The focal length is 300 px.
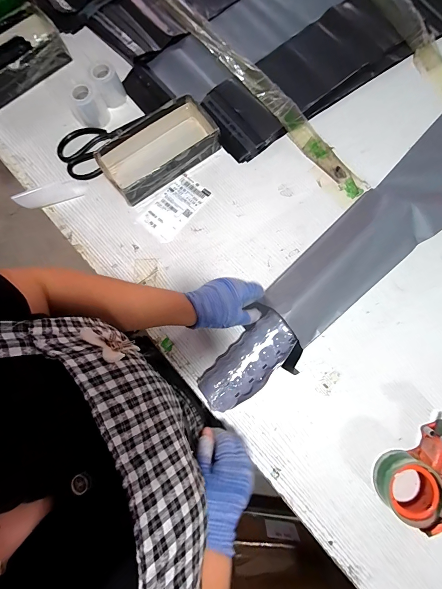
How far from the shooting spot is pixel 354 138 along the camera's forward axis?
22.43 inches

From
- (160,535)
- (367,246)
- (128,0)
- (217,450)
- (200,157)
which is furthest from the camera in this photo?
(128,0)

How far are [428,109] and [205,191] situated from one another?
0.480 metres

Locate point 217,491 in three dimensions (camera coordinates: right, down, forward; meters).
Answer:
(-0.003, 0.246, 0.382)

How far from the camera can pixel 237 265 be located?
540 mm

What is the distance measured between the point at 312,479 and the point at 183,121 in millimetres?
683

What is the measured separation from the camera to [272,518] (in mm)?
1005

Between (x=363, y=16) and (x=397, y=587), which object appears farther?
(x=363, y=16)

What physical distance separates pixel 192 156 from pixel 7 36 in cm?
46.5

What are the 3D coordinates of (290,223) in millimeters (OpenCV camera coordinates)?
(132, -134, 544)

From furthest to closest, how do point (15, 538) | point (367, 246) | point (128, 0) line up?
point (128, 0)
point (367, 246)
point (15, 538)

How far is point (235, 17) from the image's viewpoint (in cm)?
64.1

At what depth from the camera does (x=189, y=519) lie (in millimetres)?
242

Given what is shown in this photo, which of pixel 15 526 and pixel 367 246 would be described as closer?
pixel 15 526

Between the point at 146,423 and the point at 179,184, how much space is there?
44.6 centimetres

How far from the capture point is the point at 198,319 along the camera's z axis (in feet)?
1.430

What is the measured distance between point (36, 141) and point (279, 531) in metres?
1.214

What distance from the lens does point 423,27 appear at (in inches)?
22.69

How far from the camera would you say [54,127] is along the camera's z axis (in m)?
0.601

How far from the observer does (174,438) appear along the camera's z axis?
0.929 feet

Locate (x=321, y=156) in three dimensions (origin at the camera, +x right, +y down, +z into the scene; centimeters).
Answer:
(19.8, -27.0, 56.2)

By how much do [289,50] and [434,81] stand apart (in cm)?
30.4

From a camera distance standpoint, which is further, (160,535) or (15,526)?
(160,535)
